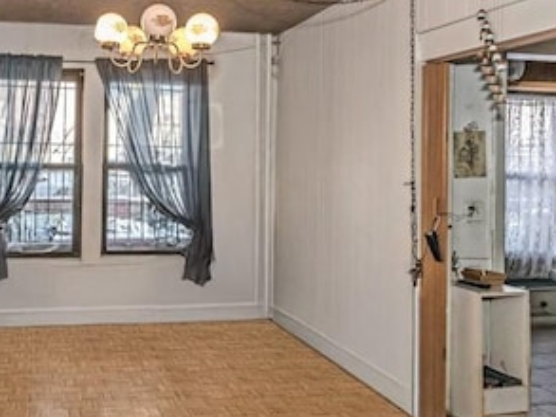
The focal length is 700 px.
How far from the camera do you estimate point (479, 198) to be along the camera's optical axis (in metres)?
4.85

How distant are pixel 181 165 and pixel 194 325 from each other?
136 cm

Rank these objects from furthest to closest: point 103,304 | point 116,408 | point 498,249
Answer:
point 103,304
point 498,249
point 116,408

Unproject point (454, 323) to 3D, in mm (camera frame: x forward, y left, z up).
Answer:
(4275, -962, -628)

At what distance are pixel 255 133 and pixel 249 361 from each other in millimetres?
2116

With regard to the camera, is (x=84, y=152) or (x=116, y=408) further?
(x=84, y=152)

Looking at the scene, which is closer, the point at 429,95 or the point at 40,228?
the point at 429,95

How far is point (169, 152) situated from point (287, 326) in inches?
68.7

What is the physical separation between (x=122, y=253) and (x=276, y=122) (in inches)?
69.7

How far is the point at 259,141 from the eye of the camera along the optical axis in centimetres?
633

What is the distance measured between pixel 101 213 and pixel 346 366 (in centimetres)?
234

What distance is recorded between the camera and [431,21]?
3969 millimetres

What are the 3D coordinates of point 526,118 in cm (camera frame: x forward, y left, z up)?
(685, -223, 85)

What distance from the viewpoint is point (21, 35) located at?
5560 millimetres

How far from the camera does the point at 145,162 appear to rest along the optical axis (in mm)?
5867

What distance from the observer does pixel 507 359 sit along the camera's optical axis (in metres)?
4.41

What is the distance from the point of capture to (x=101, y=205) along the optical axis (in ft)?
19.3

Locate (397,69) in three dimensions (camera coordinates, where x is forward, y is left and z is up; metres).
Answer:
(4.29, -0.70, 0.84)

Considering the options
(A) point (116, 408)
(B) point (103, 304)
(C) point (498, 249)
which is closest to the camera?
(A) point (116, 408)

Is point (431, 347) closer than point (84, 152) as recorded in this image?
Yes

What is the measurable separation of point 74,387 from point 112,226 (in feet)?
6.32

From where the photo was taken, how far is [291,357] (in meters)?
5.26

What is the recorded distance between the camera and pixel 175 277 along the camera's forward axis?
615 centimetres
